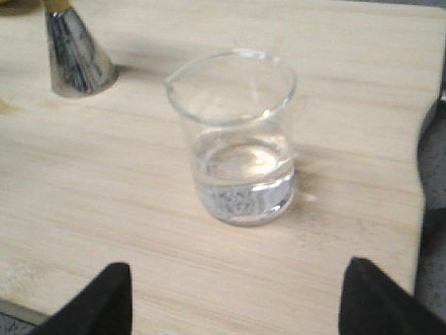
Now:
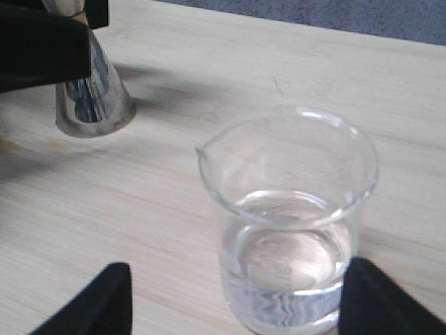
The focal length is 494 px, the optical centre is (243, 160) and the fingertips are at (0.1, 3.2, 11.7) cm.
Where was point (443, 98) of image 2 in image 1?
[373, 45]
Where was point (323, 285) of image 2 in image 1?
[269, 180]
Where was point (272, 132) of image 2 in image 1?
[222, 68]
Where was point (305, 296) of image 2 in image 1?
[257, 191]
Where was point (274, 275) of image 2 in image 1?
[234, 176]
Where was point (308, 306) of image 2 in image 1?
[261, 197]
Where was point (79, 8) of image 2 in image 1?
out of view
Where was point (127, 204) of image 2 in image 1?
[117, 144]
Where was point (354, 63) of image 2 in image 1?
[300, 22]
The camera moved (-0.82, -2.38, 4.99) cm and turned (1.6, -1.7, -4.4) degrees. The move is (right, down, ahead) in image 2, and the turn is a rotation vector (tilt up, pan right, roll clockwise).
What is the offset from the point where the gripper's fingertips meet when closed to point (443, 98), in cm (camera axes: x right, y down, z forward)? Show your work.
In image 1: (373, 45)
Lens distortion: small
With the camera's turn undone = (373, 45) rotated by (-1.6, 1.7, 4.4) degrees = (396, 69)
Parallax in x = 396 − 443 = -47 px
Pixels from centre = 396 − 243 = 153 px
Depth = (focal length × move right − pixels from centre × move ahead) ÷ parallax = (494 × (-0.82) − 153 × 4.99) ÷ (-47) = (-405.08 − 763.47) ÷ (-47) = -1168.55 ÷ (-47) = 24.9 cm
Right of the camera = (x − centre x) × depth ÷ focal length = (443 − 243) × 24.9 ÷ 494 = 10.1 cm
Down from the camera = (y − centre y) × depth ÷ focal length = (98 − 160) × 24.9 ÷ 494 = -3.1 cm
From the fingertips = (right, down, depth) − fingertips = (10.1, -3.1, 24.9) − (0.1, 3.2, 11.7) = (10.0, -6.3, 13.2) cm
Between the fingers? no
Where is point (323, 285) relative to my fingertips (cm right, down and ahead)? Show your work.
In image 1: (269, 180)
Lens distortion: small
With the camera's turn undone = (269, 180) rotated by (-1.6, 1.7, 4.4) degrees = (282, 196)
Parallax in y = 196 − 285 = -89 px
Pixels from centre = 196 − 160 = 36 px
Depth = (focal length × move down − pixels from centre × move ahead) ÷ parallax = (494 × (-2.38) − 36 × 4.99) ÷ (-89) = (-1175.72 − 179.64) ÷ (-89) = -1355.36 ÷ (-89) = 15.2 cm
Right of the camera = (x − centre x) × depth ÷ focal length = (323 − 243) × 15.2 ÷ 494 = 2.5 cm
Down from the camera = (y − centre y) × depth ÷ focal length = (285 − 160) × 15.2 ÷ 494 = 3.8 cm
From the fingertips = (right, down, depth) − fingertips = (2.5, 3.8, 15.2) − (0.1, 3.2, 11.7) = (2.4, 0.6, 3.5) cm
Between the fingers? no
